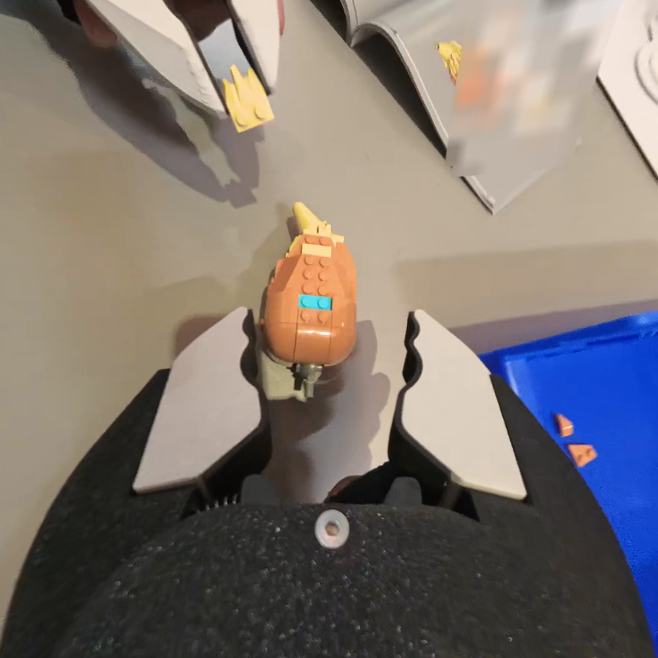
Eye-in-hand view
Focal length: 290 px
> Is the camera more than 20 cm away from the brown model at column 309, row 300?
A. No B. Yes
A. No
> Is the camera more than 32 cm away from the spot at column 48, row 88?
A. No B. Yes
A. No
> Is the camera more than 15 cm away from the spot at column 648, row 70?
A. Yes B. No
A. Yes
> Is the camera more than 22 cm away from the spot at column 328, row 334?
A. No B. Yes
A. No
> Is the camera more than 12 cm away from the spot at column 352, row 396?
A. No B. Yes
B. Yes
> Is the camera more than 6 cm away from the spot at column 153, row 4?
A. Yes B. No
A. Yes
